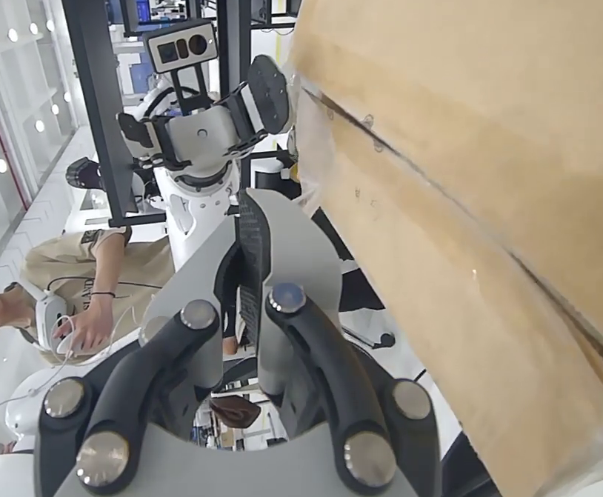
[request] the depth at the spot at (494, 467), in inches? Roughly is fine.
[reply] Approx. 7 inches.
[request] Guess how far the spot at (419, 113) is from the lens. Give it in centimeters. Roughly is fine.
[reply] Approx. 17 centimeters.
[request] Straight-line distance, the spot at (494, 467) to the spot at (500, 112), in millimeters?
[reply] Approx. 155 millimeters.
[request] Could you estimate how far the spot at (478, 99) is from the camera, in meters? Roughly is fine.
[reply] Approx. 0.14 meters.
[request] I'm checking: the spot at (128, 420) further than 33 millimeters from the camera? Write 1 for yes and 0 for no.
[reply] 1
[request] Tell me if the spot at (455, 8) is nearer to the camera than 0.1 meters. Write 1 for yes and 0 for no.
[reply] 0
